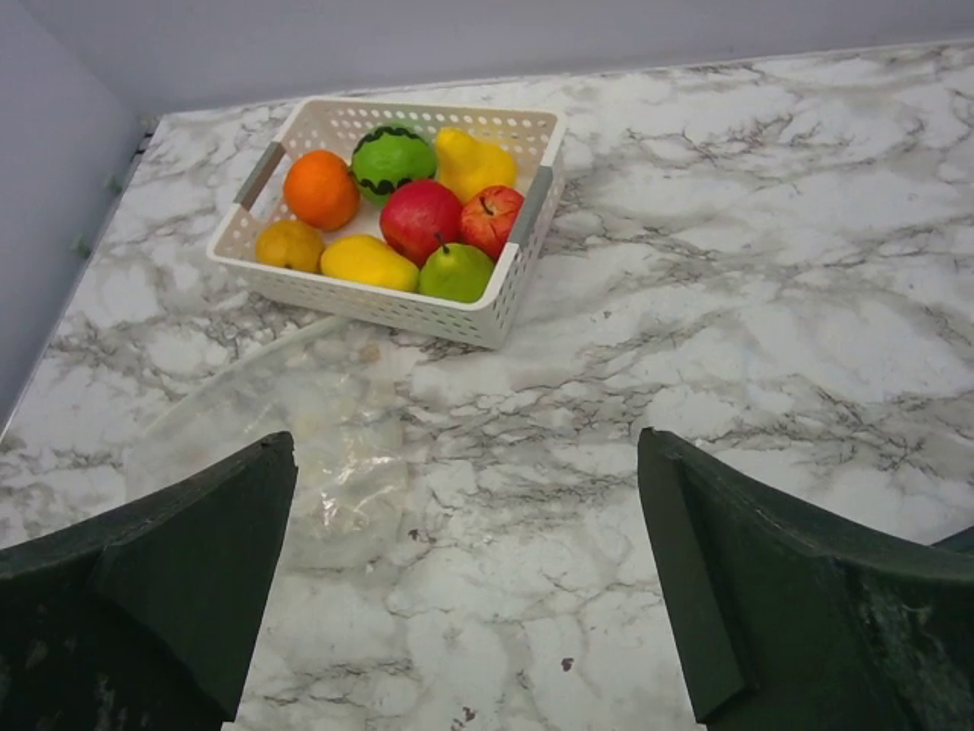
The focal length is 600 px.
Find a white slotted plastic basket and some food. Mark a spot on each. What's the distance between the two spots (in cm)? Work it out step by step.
White slotted plastic basket: at (329, 122), depth ≈ 63.1 cm
Food: at (320, 186), depth ≈ 57.1 cm
Gap in the image plane ≈ 8.7 cm
Depth gap = 63.1 - 57.1 = 6.0 cm
Distance = √(gap in the image plane² + depth gap²) = √(8.7² + 6.0²) = 10.6 cm
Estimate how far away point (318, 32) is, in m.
0.670
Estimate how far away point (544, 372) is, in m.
0.510
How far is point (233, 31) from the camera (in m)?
0.689
